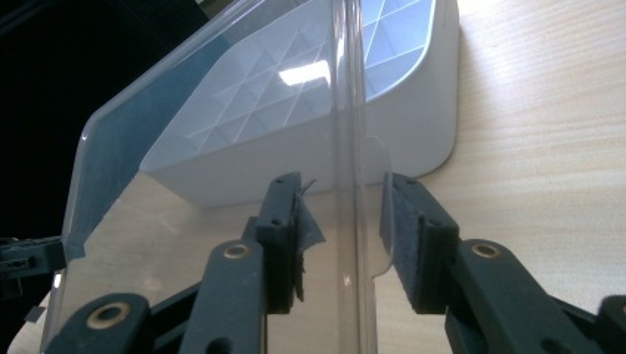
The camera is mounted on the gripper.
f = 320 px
Q1. Please compute the straight-line distance between the spot at (399, 300) and the spot at (467, 37).
Options: 25.1 centimetres | 48.6 centimetres | 94.1 centimetres
A1. 25.1 centimetres

Q2. Is the spot at (467, 37) further back in the scene than the spot at (232, 257)?
Options: Yes | No
A2. Yes

Q3. Is the spot at (555, 18) nearer the camera than the spot at (170, 311) is?
Options: No | Yes
A3. No

Q4. How far away does the spot at (399, 300) sit from the point where this was shot?
Options: 18.3 centimetres | 36.5 centimetres
A4. 18.3 centimetres

Q5. What is the distance between the camera and the spot at (65, 124)?
Options: 26.9 centimetres | 12.8 centimetres | 56.5 centimetres | 118.8 centimetres
A5. 118.8 centimetres

Q6. What's the camera's distance to the spot at (27, 80)?
Options: 166.9 centimetres | 391.6 centimetres | 109.0 centimetres | 255.7 centimetres
A6. 109.0 centimetres

Q7. How far does the spot at (170, 311) sit from the spot at (27, 80)?
Options: 67.0 centimetres | 144.2 centimetres | 31.1 centimetres
A7. 144.2 centimetres

